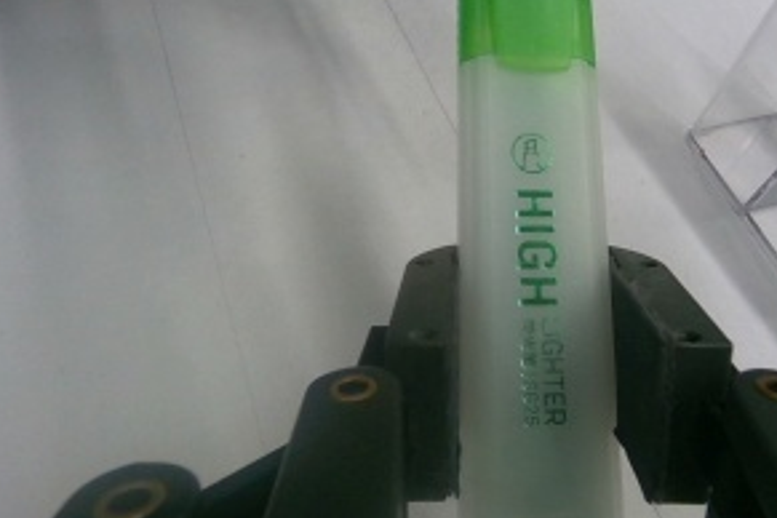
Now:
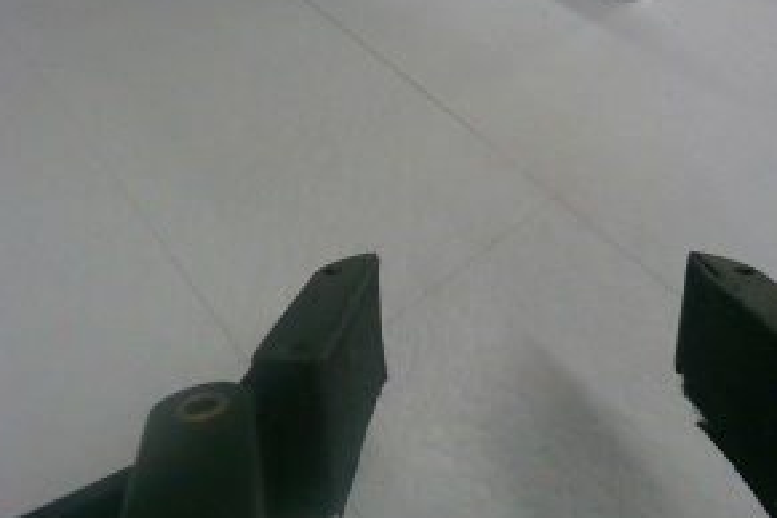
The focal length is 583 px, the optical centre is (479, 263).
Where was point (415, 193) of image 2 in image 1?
out of view
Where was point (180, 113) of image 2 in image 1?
hidden
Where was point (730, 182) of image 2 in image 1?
out of view
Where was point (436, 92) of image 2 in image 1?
hidden
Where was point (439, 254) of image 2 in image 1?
out of view
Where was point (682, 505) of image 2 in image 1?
out of view
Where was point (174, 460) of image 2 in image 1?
on the gripper
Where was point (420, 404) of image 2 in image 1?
out of view
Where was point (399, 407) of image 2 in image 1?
out of view
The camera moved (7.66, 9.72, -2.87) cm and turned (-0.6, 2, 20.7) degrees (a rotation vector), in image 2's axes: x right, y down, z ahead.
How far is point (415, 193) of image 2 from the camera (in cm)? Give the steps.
In image 1: out of view, so can't triangulate
Estimated depth ≈ 17.1 cm
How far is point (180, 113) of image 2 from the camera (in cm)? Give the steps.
In image 1: hidden, so can't triangulate
Estimated depth ≈ 18.8 cm
